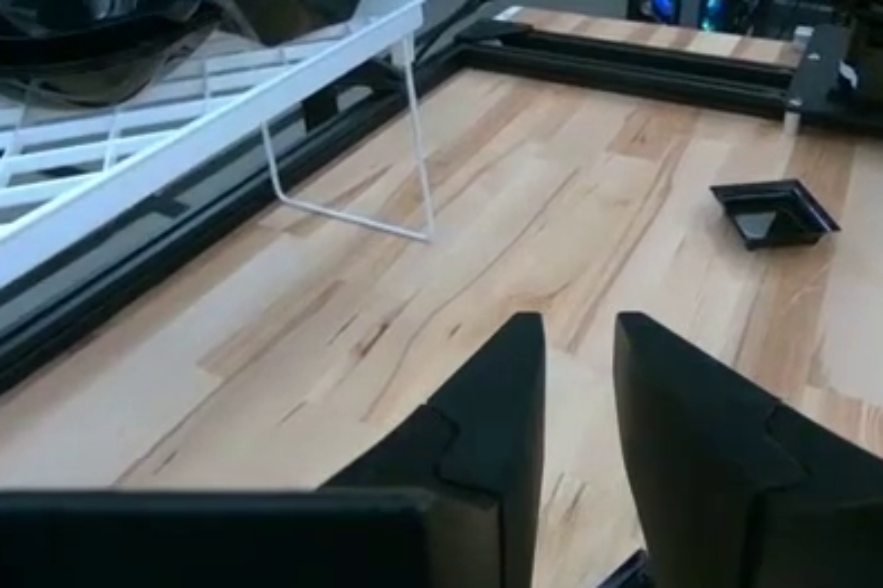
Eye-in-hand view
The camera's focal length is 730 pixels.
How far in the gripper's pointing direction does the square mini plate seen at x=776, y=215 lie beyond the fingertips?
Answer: 34.0 centimeters.
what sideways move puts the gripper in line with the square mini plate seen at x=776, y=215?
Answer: Right 15.5 centimeters.
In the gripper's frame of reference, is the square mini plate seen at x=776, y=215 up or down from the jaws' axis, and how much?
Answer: Down 9.7 centimeters.
